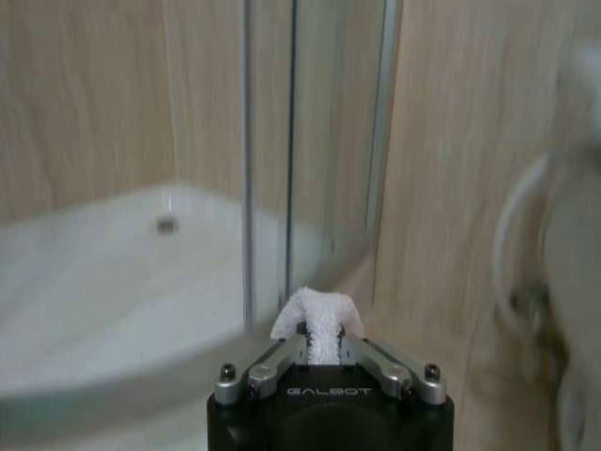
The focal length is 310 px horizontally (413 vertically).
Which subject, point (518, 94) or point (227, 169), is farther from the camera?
point (227, 169)

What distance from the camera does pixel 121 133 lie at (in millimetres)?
951

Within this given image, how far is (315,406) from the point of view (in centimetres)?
12.7

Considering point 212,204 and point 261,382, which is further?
point 212,204

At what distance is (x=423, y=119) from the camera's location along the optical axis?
69.3 cm

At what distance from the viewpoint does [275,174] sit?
45.8 centimetres

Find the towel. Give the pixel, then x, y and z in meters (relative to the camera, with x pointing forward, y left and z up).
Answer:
(317, 318), at (0.189, -0.007, -0.040)

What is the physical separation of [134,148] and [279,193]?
76.1 centimetres

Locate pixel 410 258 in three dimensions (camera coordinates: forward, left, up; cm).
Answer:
(77.0, -26.1, -5.0)

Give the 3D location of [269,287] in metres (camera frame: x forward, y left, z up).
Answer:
(0.493, 0.061, -0.068)

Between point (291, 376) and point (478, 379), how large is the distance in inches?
29.35

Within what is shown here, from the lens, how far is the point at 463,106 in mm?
649

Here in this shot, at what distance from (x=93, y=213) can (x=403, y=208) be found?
88.2cm

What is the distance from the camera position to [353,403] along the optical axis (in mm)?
130

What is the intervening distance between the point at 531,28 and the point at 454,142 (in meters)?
0.195

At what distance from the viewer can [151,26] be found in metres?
0.980

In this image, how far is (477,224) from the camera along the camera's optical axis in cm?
67.6

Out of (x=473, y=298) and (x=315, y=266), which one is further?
(x=473, y=298)
